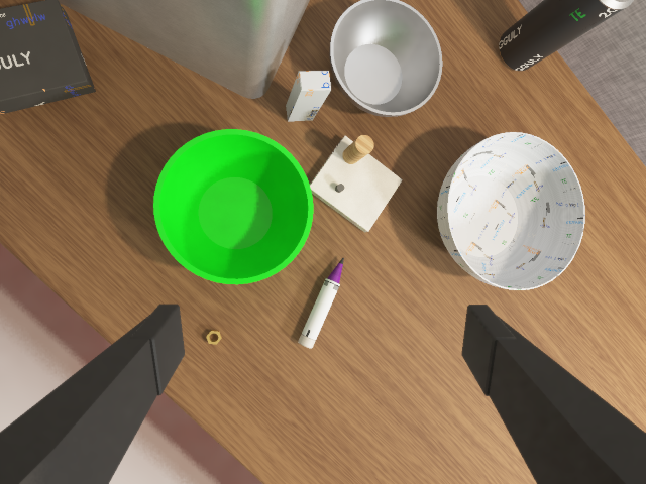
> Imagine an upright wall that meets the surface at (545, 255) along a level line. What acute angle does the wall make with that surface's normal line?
65°
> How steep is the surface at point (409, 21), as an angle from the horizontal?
70°
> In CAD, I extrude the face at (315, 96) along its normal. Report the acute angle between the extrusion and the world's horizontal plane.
0°
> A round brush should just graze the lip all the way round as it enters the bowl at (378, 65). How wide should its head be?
11.3 cm
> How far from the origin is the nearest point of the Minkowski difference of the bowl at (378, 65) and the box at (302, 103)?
1.9 cm
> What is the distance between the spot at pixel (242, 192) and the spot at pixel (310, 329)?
15.6 cm
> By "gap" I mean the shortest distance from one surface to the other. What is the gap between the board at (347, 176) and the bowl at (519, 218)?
4.2 cm
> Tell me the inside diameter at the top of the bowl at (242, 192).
12.6 cm
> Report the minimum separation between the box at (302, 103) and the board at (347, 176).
3.7 cm
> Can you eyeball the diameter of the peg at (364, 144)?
1.8 cm
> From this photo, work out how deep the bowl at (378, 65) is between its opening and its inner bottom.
4.1 cm
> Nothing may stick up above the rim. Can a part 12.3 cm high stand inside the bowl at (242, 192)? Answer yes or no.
no
